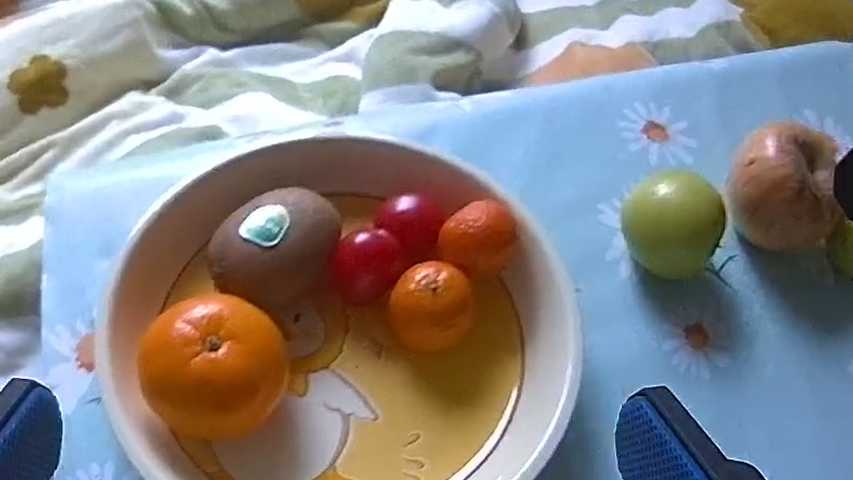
With pixel x increasing to the right, is the image centre's x minus the green apple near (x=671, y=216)'s x-coordinate positive or negative?
Answer: negative
Starting at the orange near (x=212, y=363) in the picture, which direction, left or right, leads horizontally to the green apple?
Answer: right
